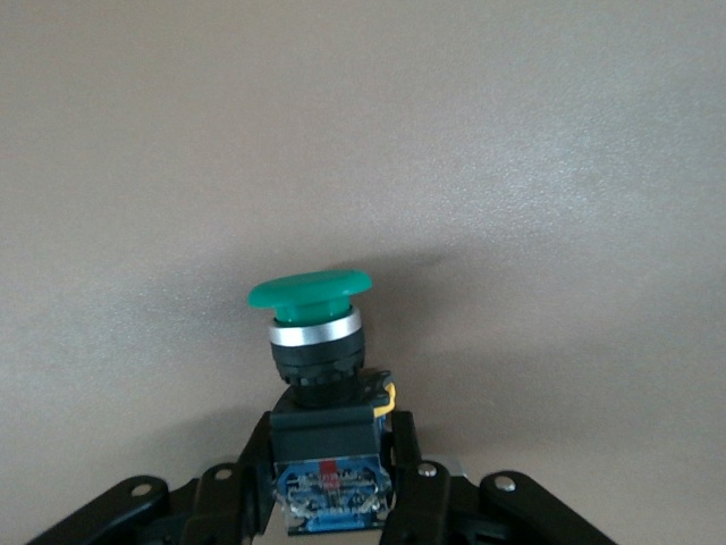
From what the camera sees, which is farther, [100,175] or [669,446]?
[100,175]

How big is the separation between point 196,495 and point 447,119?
0.136 meters

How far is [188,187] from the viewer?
0.167 metres

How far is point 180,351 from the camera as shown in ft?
0.567

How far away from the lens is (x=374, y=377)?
152 mm

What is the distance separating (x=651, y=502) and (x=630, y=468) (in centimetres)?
1.4

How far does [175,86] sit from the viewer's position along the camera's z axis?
16.4 centimetres

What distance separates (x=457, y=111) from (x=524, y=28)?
34 millimetres

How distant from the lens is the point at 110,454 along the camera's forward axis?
0.181 metres

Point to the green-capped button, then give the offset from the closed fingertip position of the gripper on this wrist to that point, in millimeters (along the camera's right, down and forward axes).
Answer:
[313, 290], offset (-5, -55, -30)

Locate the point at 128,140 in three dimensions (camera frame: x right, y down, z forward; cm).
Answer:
(-9.2, -5.2, 16.8)

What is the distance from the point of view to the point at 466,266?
0.509 ft

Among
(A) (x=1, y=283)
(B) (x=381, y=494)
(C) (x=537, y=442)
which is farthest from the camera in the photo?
(A) (x=1, y=283)

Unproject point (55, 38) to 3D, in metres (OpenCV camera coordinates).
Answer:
(-0.120, -0.091, 0.169)

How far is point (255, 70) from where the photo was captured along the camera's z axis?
15.9 centimetres

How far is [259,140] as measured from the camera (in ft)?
0.530

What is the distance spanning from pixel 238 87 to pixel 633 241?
149mm

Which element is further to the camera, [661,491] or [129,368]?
[129,368]
